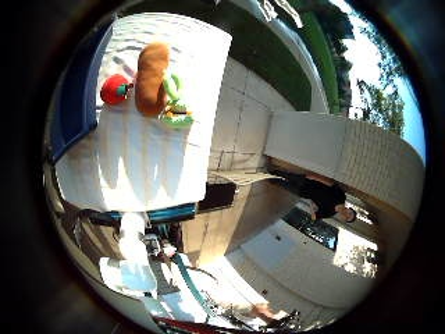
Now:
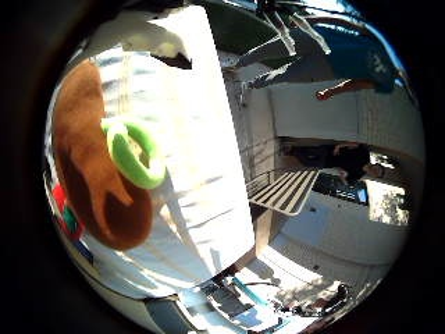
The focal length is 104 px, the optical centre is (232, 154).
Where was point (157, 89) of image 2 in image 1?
[192, 76]
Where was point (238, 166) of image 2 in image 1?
[211, 124]
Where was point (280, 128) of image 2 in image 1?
[269, 148]
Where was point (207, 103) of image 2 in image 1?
[208, 90]
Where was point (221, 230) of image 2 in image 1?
[186, 156]
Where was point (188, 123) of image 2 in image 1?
[197, 93]
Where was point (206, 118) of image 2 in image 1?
[205, 95]
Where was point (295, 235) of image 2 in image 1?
[253, 256]
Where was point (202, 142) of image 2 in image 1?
[199, 103]
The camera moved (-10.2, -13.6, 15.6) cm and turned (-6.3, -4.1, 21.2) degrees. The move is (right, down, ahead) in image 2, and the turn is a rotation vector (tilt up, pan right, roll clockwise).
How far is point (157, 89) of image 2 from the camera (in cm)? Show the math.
Match in image 1: (192, 76)
Lens distortion: too large to triangulate
Estimated depth ~ 10.2 cm
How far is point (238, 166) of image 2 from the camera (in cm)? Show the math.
Match in image 1: (211, 124)
Lens distortion: small
Without the rotation = (211, 124) rotated by (6.3, 4.1, -21.2) degrees = (206, 121)
Disparity in y = 121 - 166 = -45 px
Pixels from centre = 121 - 154 = -33 px
Depth = (focal length * move down - pixels from centre * move ahead) / disparity = (104 * (-13.6) - (-33) * 15.6) / (-45) = (-1414.4 - (-514.8)) / (-45) = -899.6 / (-45) = 20.0 cm
